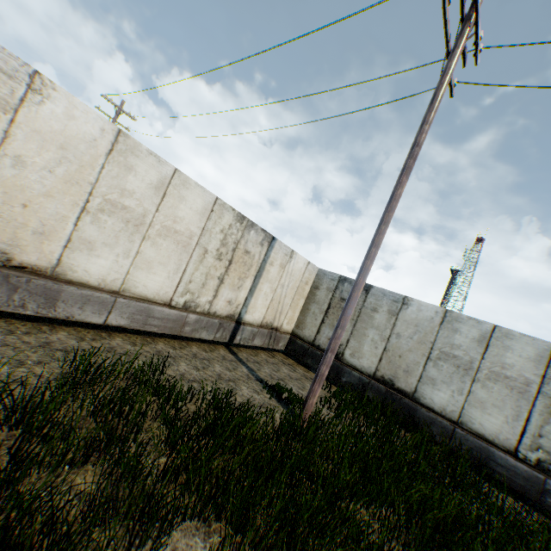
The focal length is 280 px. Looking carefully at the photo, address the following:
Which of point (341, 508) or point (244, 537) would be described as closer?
point (244, 537)

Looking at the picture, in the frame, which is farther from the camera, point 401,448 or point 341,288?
point 341,288

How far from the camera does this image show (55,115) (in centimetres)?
432

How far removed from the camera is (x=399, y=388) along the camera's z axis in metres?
8.51

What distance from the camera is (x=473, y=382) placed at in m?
7.55

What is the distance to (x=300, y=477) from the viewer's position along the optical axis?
355 cm

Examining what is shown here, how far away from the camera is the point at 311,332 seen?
1072 cm

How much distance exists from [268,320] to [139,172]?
6218 millimetres

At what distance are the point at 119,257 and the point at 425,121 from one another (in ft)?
22.9

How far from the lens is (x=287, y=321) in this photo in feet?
35.5

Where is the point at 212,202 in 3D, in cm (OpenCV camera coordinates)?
(-156, -180, 681)

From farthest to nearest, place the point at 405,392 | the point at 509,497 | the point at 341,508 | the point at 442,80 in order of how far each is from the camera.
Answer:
the point at 405,392
the point at 509,497
the point at 442,80
the point at 341,508

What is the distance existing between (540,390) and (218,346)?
27.7 ft

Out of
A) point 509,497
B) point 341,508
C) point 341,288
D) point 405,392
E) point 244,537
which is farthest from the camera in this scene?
point 341,288

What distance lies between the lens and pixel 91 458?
8.95 feet

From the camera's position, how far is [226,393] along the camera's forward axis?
179 inches

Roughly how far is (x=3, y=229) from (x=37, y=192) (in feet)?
2.46

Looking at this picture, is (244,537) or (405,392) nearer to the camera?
(244,537)

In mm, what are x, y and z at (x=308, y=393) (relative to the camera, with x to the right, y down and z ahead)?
(668, 2387, 5555)

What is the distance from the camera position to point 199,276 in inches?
282

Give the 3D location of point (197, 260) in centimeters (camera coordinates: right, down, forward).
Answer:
(-197, -38, 697)

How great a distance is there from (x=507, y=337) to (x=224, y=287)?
7846mm

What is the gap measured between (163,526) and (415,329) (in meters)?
8.40
